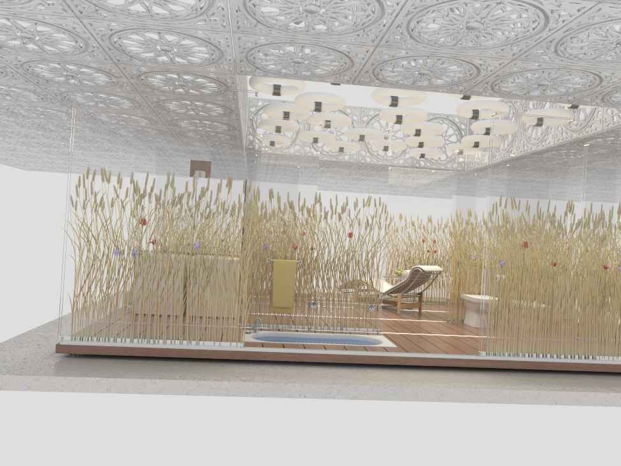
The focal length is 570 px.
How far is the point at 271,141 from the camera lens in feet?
23.0

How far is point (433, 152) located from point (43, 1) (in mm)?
8528

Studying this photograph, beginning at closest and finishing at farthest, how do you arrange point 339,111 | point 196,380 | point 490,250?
1. point 196,380
2. point 490,250
3. point 339,111

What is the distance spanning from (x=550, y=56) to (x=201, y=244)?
364cm

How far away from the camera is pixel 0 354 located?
18.3 feet

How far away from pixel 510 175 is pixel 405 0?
2.83m

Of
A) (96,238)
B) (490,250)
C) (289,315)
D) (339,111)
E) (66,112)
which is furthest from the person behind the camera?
(339,111)

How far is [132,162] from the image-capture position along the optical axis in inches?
222

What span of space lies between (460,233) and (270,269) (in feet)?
10.5

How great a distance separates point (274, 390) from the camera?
5100 millimetres

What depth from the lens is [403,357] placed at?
19.4ft

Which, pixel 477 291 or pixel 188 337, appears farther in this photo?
pixel 477 291

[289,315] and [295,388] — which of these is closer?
[295,388]

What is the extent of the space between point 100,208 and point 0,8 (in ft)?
6.38

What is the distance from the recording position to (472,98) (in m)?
7.03

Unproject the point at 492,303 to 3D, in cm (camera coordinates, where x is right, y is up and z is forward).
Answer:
(193, -75, 601)

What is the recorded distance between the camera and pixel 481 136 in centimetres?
981

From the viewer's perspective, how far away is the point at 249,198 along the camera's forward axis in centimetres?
575

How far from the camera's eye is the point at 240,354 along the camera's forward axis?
5757 mm

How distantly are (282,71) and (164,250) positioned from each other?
215cm

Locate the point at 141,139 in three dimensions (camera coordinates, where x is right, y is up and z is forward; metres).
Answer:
(-1.68, 0.92, 5.65)

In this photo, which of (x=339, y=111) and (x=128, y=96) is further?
(x=339, y=111)

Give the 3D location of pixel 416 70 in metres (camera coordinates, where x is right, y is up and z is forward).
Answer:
(1.00, 1.54, 5.34)
